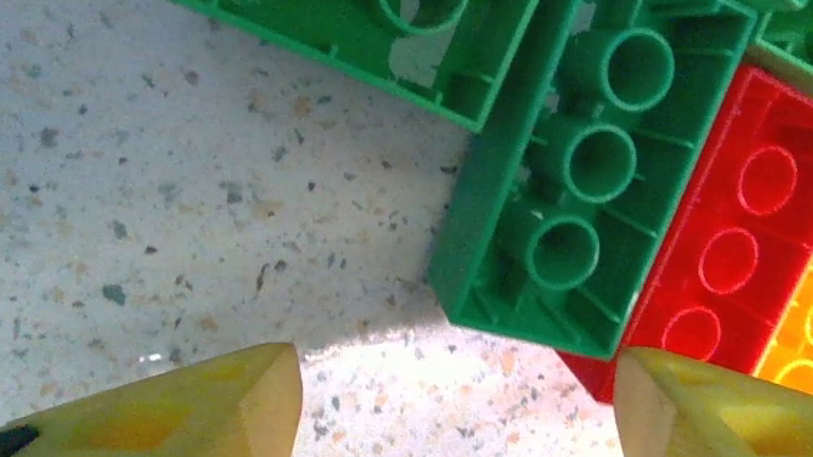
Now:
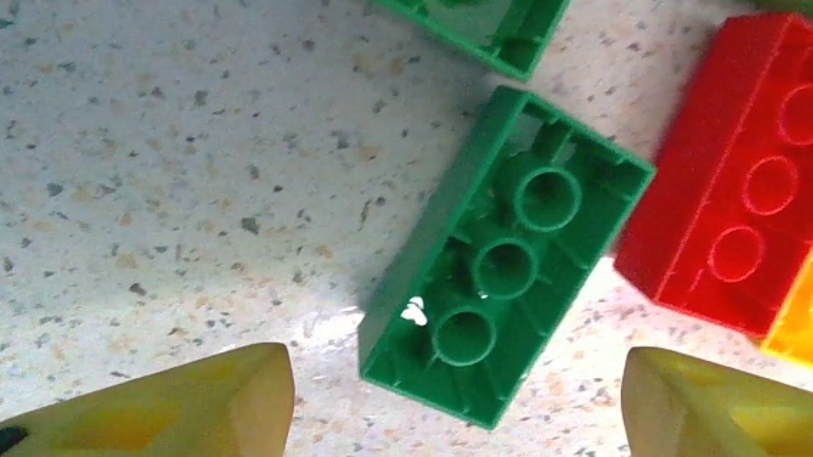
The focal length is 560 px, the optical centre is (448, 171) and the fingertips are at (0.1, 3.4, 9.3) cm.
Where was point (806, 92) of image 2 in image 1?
[767, 156]
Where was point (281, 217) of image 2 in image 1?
[154, 283]
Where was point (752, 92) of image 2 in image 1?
[709, 157]
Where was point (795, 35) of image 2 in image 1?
[755, 91]
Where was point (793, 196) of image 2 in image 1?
[753, 272]
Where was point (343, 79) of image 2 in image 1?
[235, 120]
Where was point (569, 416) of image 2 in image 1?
out of view
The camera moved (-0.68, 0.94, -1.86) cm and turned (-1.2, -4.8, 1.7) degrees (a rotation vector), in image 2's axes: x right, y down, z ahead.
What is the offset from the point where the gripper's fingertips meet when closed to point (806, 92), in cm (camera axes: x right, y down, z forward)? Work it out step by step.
In image 1: (767, 156)
Lens distortion: small
Without the rotation = (767, 156) rotated by (1.2, 4.8, -1.7) degrees = (832, 132)
Disparity in y = 132 - 92 = 40 px
Pixels from centre = 132 - 171 = -39 px
Depth = (focal length × move down - pixels from centre × move ahead) / disparity = (560 × 0.94 - (-39) × (-1.86)) / 40 = (526.4 - 72.54) / 40 = 453.86 / 40 = 11.3 cm
Right of the camera = (x - centre x) × depth / focal length = (806 - 448) × 11.3 / 560 = 7.2 cm
Down from the camera = (y - centre y) × depth / focal length = (92 - 171) × 11.3 / 560 = -1.6 cm
From the fingertips = (right, down, depth) - fingertips = (7.2, -1.6, 11.3) - (0.1, 3.4, 9.3) = (7.1, -5.0, 2.0) cm
If I closed now, would that point be between the fingertips? no
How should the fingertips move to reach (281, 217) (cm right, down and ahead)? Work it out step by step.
In image 1: (154, 283)
Lens distortion: small
Without the rotation = (154, 283) rotated by (1.2, 4.8, -1.7) degrees = (216, 274)
Disparity in x = 216 - 281 = -65 px
Pixels from centre = 216 - 448 = -232 px
Depth = (focal length × move right - pixels from centre × move ahead) / disparity = (560 × (-0.68) - (-232) × (-1.86)) / (-65) = (-380.8 - 431.52) / (-65) = -812.32 / (-65) = 12.5 cm
Right of the camera = (x - centre x) × depth / focal length = (281 - 448) × 12.5 / 560 = -3.7 cm
Down from the camera = (y - centre y) × depth / focal length = (217 - 171) × 12.5 / 560 = 1.0 cm
From the fingertips = (right, down, depth) - fingertips = (-3.7, 1.0, 12.5) - (0.1, 3.4, 9.3) = (-3.8, -2.4, 3.2) cm
If I closed now, would that point be between the fingertips? no
